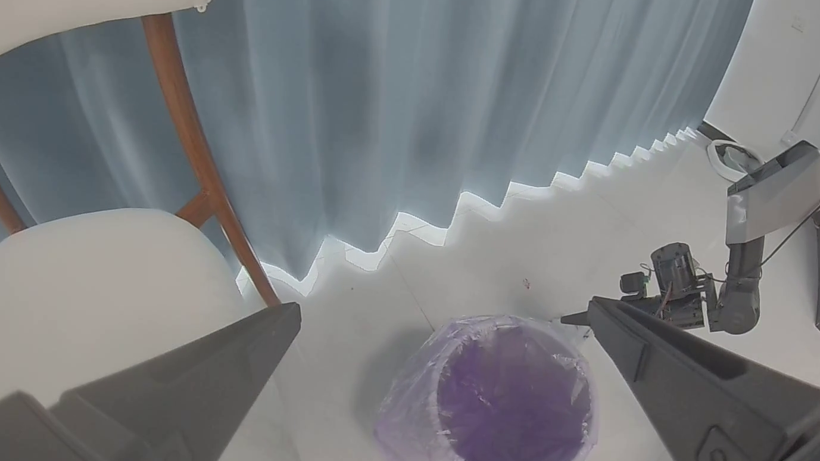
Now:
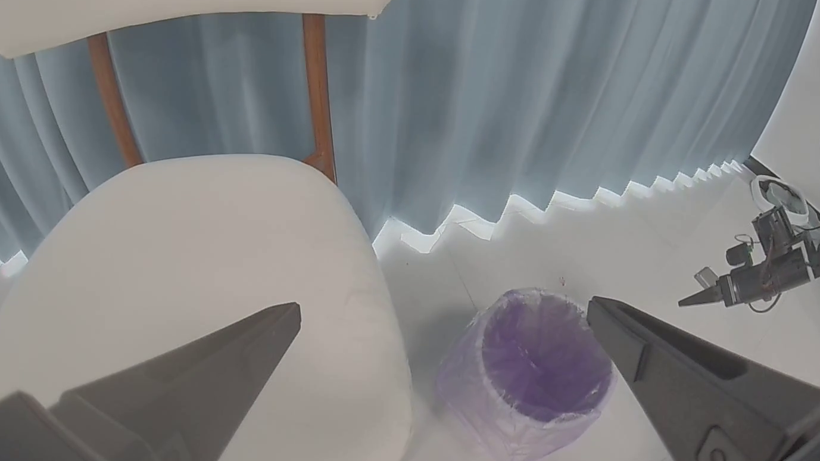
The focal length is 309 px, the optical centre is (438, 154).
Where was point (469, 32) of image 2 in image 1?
[382, 14]
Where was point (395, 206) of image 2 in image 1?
[331, 224]
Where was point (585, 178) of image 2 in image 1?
[541, 164]
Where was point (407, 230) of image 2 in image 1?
[348, 248]
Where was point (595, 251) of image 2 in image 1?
[558, 242]
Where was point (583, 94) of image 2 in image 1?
[531, 75]
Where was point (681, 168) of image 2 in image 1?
[638, 142]
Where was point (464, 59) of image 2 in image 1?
[380, 49]
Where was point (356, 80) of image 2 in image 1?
[246, 90]
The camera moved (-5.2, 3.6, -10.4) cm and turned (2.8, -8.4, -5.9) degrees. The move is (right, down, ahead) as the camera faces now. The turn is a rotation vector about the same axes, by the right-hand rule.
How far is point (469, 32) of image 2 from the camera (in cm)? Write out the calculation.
In image 1: (382, 14)
Lens distortion: too large to triangulate
Estimated depth: about 51.8 cm
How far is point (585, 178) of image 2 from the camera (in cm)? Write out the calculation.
In image 1: (541, 164)
Lens distortion: too large to triangulate
Estimated depth: about 101.6 cm
